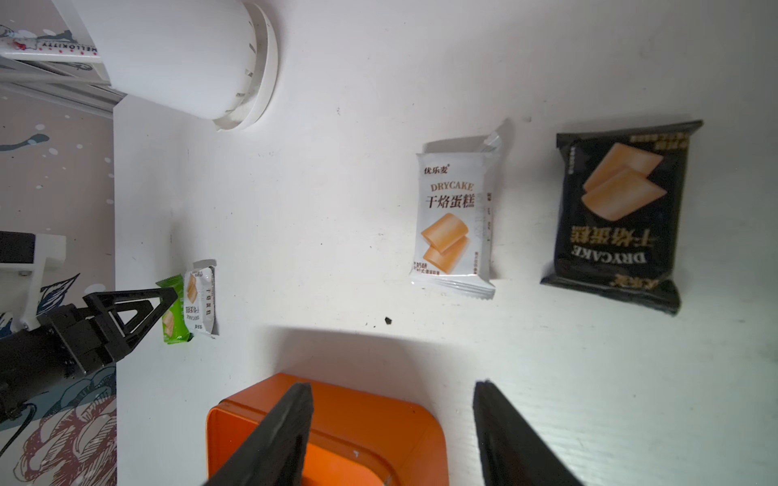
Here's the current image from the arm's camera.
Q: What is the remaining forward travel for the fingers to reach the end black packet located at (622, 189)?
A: Approximately 0.060m.
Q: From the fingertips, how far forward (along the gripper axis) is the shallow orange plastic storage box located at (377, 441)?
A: Approximately 0.031m.
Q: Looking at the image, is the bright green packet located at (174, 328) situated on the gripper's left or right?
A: Left.
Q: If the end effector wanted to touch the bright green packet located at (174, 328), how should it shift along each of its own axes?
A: 0.273m to the left, 0.157m down and 0.196m forward.
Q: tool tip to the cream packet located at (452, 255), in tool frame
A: 0.037m to the right, 0.007m up and 0.081m forward.
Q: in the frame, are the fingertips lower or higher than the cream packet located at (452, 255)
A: Lower.
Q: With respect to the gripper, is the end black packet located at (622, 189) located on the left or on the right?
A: Right.
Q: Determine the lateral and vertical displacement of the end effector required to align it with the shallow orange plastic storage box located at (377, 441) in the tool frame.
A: 0.008m to the left and 0.080m down.
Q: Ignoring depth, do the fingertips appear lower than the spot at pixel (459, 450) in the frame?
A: No.
